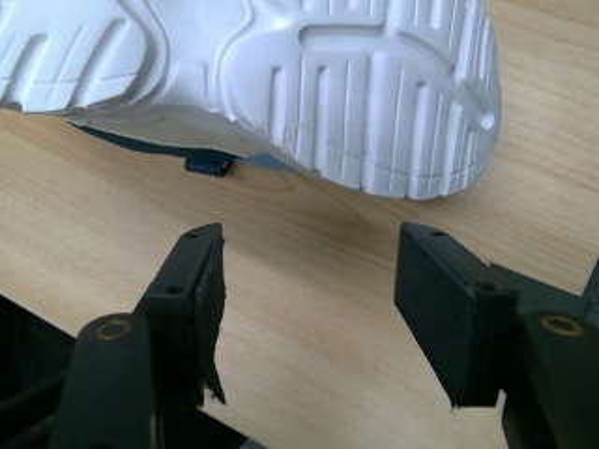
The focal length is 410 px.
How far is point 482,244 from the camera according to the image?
0.196m

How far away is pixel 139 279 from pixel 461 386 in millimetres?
172

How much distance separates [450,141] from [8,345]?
281 mm

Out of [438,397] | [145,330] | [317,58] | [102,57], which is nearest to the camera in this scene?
[145,330]

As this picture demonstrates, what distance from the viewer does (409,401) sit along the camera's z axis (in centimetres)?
19.2

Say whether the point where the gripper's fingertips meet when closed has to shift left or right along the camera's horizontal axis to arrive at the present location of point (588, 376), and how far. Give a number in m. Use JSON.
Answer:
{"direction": "right", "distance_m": 0.039}

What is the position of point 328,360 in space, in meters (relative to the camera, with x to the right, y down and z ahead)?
(0.014, 0.065, 0.196)

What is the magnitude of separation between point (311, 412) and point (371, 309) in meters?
0.057

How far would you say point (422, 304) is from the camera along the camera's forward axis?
0.092 m

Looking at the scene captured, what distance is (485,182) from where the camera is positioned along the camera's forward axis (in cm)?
19.8

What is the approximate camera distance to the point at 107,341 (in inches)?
2.53

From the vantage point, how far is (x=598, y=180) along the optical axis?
194 millimetres

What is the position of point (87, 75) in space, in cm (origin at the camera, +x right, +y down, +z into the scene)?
(-6.0, -4.2, 11.1)

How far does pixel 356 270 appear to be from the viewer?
19.9 cm

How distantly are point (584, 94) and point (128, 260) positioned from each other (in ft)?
0.783

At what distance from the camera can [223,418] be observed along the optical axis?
0.198 m

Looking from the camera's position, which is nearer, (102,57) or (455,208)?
(102,57)

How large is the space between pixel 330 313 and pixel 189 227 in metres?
0.083

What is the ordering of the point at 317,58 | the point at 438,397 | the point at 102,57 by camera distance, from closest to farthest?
the point at 102,57
the point at 317,58
the point at 438,397

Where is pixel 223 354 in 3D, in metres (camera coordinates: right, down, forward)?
(-0.038, 0.065, 0.200)

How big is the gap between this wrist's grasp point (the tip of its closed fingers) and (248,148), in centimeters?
6.0

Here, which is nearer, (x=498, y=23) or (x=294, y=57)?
(x=294, y=57)

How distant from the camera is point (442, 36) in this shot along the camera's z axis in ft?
0.488

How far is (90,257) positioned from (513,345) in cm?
20.3

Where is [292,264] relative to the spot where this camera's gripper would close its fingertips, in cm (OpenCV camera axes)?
(-0.6, 1.3, 8.9)

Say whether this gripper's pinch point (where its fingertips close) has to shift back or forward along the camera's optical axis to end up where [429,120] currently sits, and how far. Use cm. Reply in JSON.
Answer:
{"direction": "forward", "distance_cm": 3.6}
